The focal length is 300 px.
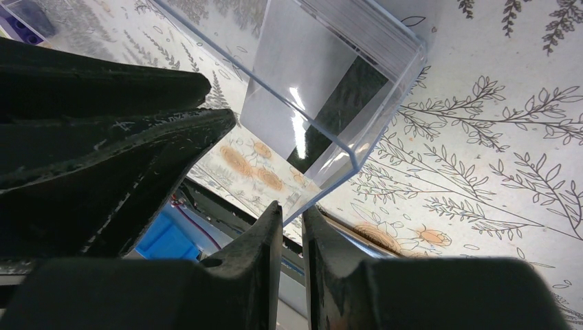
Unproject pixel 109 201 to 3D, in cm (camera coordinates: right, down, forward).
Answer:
(-6.6, 1.2, 10.6)

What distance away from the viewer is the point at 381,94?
0.348ft

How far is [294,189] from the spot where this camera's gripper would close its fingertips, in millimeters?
108

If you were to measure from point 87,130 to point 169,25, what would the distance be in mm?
139

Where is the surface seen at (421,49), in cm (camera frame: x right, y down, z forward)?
(4.6, -4.3, 10.8)

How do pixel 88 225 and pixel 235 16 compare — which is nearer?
pixel 88 225

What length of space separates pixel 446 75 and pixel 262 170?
182mm

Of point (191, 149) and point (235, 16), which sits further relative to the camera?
point (235, 16)

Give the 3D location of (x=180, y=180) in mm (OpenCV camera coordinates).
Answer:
(-50, 5, 131)

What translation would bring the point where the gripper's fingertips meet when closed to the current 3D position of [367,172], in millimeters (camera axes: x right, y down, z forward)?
(46, -16, 35)

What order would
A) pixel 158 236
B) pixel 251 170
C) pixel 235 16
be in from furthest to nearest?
pixel 158 236 > pixel 251 170 > pixel 235 16

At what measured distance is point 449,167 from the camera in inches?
5.68

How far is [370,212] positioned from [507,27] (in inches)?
5.66

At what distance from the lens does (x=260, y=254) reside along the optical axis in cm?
8.1

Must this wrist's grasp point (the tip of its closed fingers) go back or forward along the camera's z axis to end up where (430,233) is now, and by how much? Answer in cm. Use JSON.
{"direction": "forward", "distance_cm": 4.1}

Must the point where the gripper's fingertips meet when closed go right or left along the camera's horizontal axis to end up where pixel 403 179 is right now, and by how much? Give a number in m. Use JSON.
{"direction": "right", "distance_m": 0.063}

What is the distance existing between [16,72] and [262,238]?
0.085 metres

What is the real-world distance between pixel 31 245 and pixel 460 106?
15.4cm

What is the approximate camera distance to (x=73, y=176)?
0.092 metres

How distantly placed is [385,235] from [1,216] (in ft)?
0.694

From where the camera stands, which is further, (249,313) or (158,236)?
(158,236)

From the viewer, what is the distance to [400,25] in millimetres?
108

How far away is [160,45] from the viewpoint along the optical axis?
21.9cm

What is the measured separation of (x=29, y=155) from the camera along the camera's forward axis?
0.227 ft

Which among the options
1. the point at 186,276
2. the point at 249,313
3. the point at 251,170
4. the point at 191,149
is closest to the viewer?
the point at 186,276

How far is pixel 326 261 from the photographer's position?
73 millimetres

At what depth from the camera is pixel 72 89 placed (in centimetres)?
9.6
